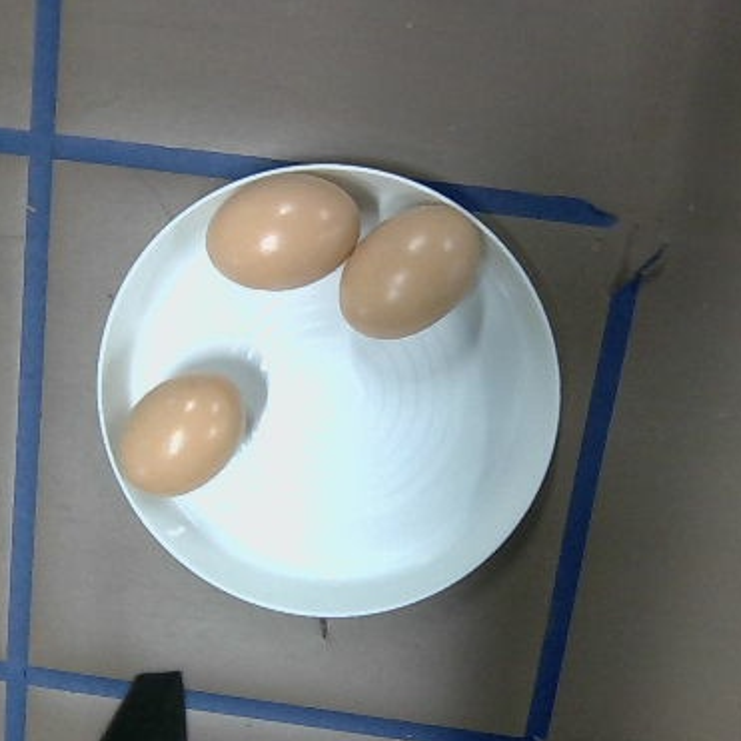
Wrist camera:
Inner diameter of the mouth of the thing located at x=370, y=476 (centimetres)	17.5
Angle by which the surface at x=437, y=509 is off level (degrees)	6
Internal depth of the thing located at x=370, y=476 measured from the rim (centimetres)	1.3
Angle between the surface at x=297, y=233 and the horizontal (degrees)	11
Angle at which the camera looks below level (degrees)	77
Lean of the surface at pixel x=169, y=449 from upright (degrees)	83
